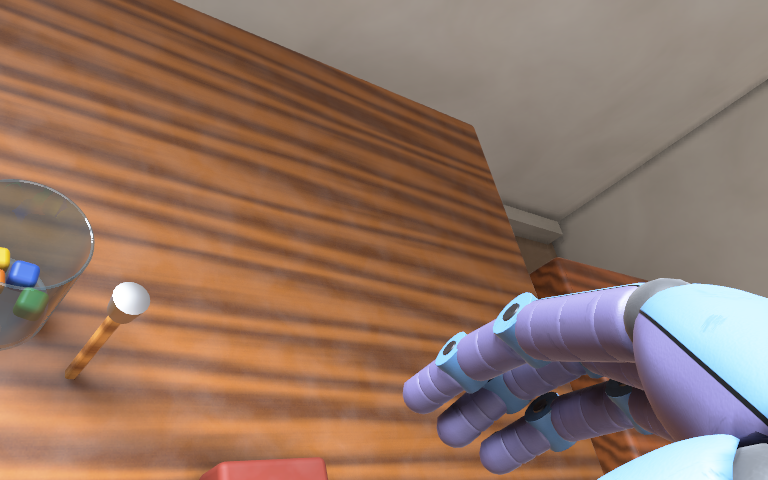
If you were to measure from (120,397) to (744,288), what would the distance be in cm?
230.2

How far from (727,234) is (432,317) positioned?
1887 mm

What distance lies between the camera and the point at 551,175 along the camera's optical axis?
8.571 feet

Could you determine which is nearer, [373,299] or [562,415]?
[562,415]

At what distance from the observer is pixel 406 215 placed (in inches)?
40.47

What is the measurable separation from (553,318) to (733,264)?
2.513 metres

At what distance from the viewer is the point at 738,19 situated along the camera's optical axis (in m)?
2.050

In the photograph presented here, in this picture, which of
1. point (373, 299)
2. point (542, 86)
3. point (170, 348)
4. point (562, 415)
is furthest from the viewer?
point (542, 86)

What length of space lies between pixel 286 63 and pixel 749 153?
2.014 m

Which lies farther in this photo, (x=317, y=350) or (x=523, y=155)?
(x=523, y=155)

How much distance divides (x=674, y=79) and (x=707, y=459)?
245.2 cm

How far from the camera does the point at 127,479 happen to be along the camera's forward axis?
558 mm

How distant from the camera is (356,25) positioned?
174.1cm

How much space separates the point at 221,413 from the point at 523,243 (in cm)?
230.4

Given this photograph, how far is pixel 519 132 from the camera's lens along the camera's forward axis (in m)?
2.315

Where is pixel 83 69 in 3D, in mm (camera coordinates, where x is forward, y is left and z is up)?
(769, 363, 206)

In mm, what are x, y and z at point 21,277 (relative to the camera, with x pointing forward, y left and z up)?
(561, 319, -33)

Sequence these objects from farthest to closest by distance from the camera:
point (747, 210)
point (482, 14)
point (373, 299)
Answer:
point (747, 210) → point (482, 14) → point (373, 299)

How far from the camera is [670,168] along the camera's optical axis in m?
2.594

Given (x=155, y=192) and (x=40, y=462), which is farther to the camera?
(x=155, y=192)

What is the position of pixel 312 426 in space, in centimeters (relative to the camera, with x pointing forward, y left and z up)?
(70.6, 7.9, -20.7)

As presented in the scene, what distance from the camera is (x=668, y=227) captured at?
8.390 ft

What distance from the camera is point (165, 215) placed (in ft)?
2.401
